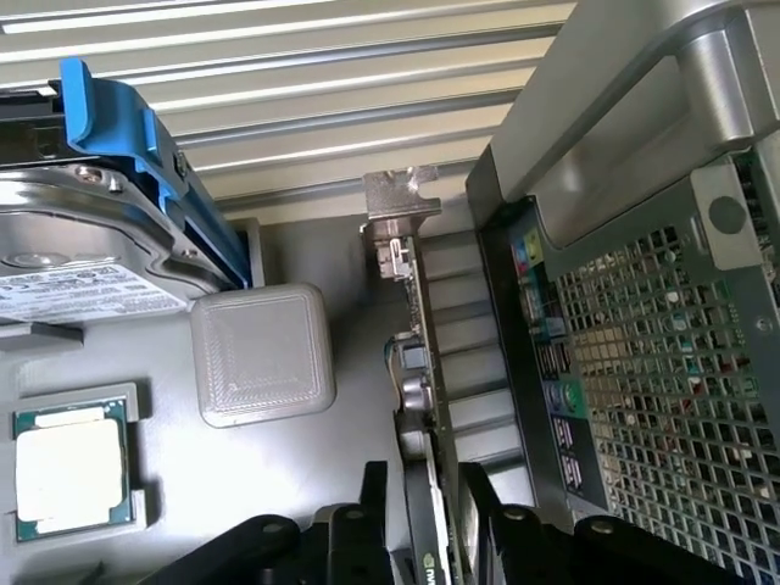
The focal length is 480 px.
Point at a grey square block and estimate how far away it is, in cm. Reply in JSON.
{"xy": [262, 352], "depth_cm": 10.2}
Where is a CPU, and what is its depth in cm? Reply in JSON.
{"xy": [67, 469], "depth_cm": 20.7}
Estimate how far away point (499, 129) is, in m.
0.202
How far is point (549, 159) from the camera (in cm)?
16.9
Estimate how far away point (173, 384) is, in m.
0.230
